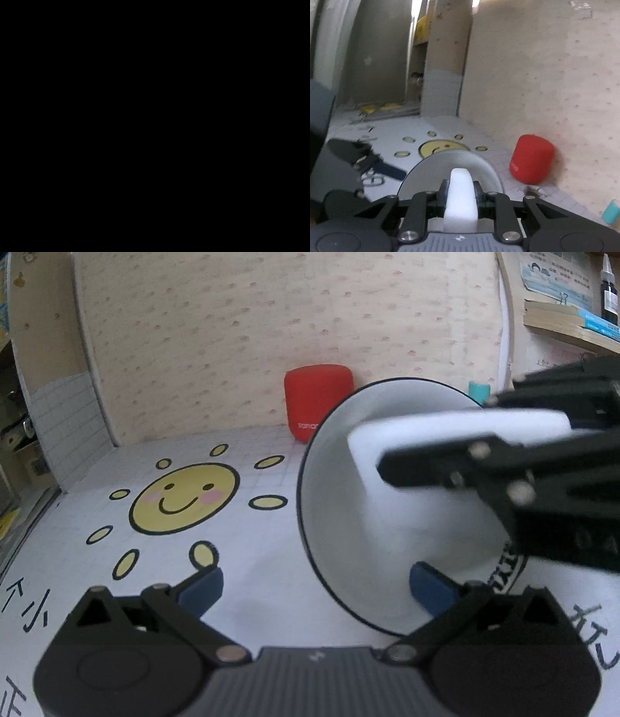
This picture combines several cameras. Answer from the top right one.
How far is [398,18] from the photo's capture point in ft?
1.880

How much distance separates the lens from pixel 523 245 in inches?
1.74

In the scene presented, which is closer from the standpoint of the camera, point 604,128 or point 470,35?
point 604,128

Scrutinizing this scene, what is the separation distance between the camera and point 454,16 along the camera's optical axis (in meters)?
0.492

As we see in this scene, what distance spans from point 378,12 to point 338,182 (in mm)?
686

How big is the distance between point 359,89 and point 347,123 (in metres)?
0.238

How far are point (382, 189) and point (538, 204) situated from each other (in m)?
0.220

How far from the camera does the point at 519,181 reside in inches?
11.82

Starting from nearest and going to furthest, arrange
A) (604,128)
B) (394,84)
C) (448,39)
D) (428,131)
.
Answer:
(604,128), (428,131), (448,39), (394,84)

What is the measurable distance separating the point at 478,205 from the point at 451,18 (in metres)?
0.575

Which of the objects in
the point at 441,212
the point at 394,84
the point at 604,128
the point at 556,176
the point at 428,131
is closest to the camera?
the point at 441,212

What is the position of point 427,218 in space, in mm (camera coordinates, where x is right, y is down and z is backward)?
(-16, 38, -62)

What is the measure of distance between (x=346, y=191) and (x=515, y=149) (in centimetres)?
28.3

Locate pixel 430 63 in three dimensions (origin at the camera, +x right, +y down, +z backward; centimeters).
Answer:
(-10.9, -20.2, -51.5)

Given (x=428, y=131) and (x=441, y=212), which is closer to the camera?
(x=441, y=212)

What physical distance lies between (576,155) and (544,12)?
301 mm

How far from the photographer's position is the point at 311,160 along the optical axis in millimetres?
61

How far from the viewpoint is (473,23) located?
1.709 ft

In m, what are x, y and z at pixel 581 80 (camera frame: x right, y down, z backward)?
(0.205, -0.084, -0.244)

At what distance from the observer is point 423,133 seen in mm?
439

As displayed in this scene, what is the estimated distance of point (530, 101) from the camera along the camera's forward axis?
354 mm

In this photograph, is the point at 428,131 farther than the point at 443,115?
No

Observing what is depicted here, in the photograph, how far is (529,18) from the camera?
1.061ft
